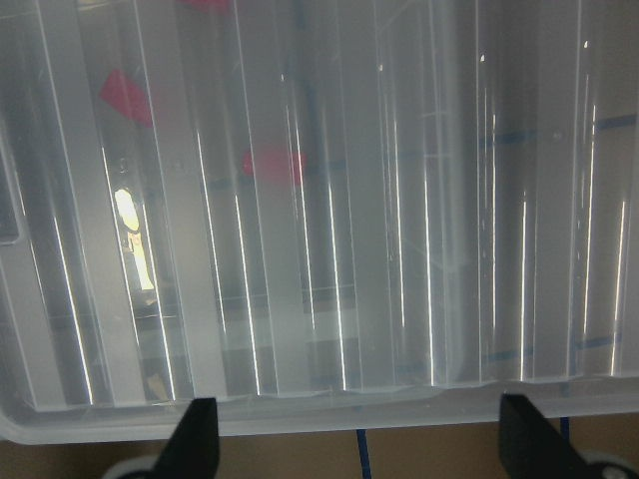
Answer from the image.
Quick check: how far is the point at 601,456 from the point at 512,404?
(A) 85 inches
(B) 10 inches
(C) 42 inches
(D) 21 inches
Answer: D
Quick check: how far is the point at 594,460 from the point at 510,459?
(A) 20 inches
(B) 117 inches
(C) 65 inches
(D) 36 inches
Answer: A
Quick check: how far is the point at 503,423 from the point at 582,447?
(A) 5 inches
(B) 12 inches
(C) 20 inches
(D) 8 inches
Answer: C
Tell me the distance from the viewpoint to the point at 503,423.
(A) 3 inches
(B) 11 inches
(C) 1 inch
(D) 6 inches
Answer: D
What is the depth value of the point at 512,404?
(A) 2 inches
(B) 3 inches
(C) 5 inches
Answer: C
What is the depth value of the point at 501,455?
(A) 6 inches
(B) 3 inches
(C) 10 inches
Answer: A
Looking at this photo, is the point at 510,459 or the point at 601,456 farther from where the picture was taken?
(A) the point at 601,456
(B) the point at 510,459
Answer: A
